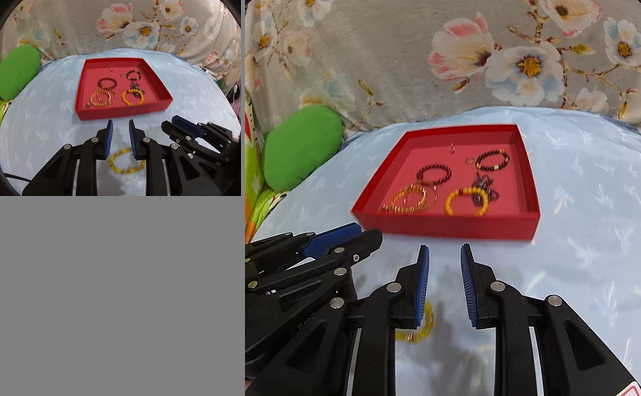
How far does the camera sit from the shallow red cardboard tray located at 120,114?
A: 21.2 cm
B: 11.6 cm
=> A
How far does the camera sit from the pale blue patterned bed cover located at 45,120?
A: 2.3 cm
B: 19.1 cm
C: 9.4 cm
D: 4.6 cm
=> B
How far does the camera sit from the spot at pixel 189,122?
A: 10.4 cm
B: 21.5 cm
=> A
